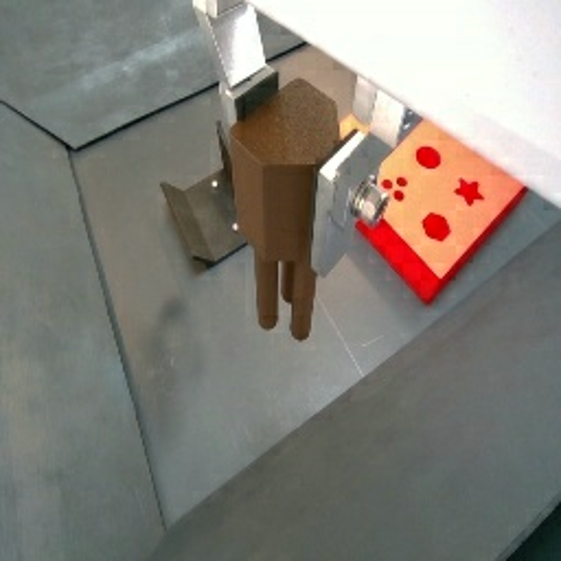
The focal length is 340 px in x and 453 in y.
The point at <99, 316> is 0.8 inches above the tabletop.
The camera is 15.6 inches above the tabletop.
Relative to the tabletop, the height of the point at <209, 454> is 0.0 inches.
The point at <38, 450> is 3.2 inches above the tabletop.
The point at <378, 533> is 4.8 inches above the tabletop.
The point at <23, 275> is 3.2 inches above the tabletop.
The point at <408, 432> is 3.4 inches above the tabletop.
